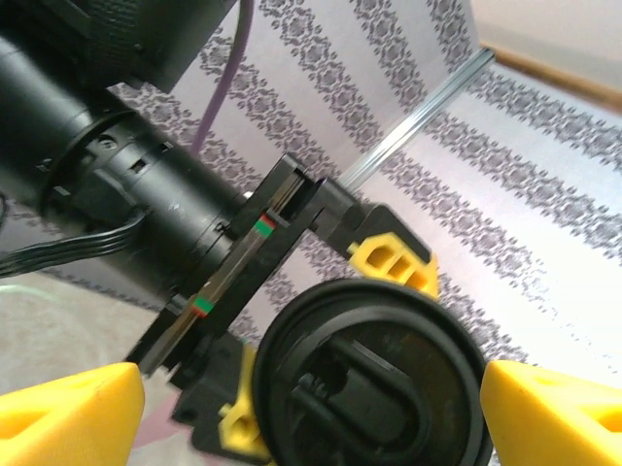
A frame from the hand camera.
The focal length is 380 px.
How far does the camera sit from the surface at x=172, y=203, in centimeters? 13.5 centimeters
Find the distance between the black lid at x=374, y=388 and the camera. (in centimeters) 12.7 centimeters
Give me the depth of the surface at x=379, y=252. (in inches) 5.9 inches
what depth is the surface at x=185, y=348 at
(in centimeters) 15.9 centimeters
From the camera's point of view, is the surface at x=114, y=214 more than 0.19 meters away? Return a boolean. false
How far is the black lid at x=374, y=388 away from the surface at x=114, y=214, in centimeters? 10.7 centimeters
